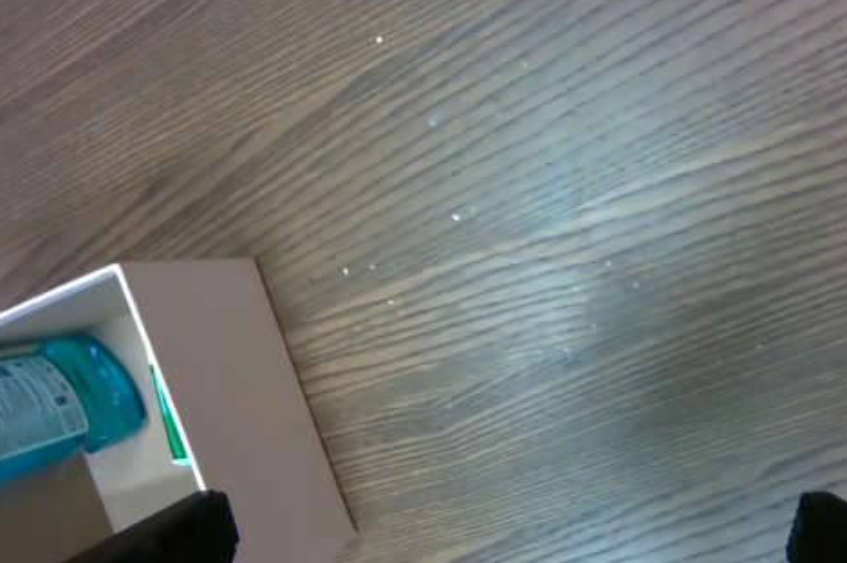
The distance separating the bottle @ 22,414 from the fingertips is 13.9 inches.
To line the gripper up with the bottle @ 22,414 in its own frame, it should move 10.6 inches to the left and 4.5 inches down.
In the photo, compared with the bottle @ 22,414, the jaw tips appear lower.
